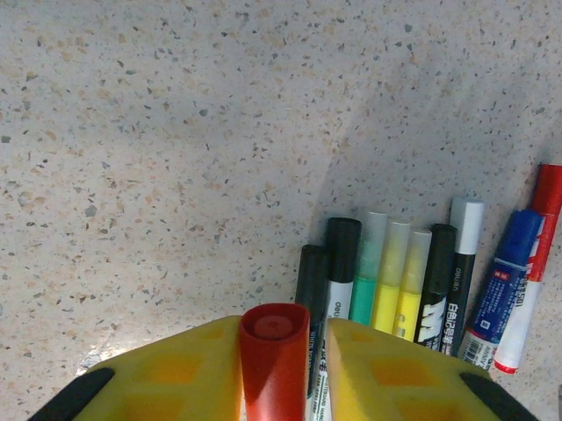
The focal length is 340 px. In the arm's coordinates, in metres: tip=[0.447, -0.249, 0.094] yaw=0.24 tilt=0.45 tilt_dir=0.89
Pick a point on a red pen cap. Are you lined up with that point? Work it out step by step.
Red pen cap: pixel (273, 351)
Where the gripper would land: (285, 335)
Offset right in the image: about -0.008 m
Offset up in the image: about 0.004 m
Image right, in the arm's axes = (cos(yaw), sin(yaw)) = (cos(0.24), sin(0.24)) = (0.971, 0.238)
Image up, in the arm's axes = (-sin(yaw), cos(yaw)) = (-0.238, 0.971)
Move = offset right * image right + offset up * image up = -0.008 * (0.971, 0.238) + 0.004 * (-0.238, 0.971) = (-0.009, 0.002) m
Goal = tip + move = (0.447, -0.249) + (-0.009, 0.002) = (0.438, -0.247) m
Distance to move = sqrt((-0.009)^2 + 0.002^2) = 0.009 m
Lined up (within 0.02 m)? 0.009 < 0.02, so yes
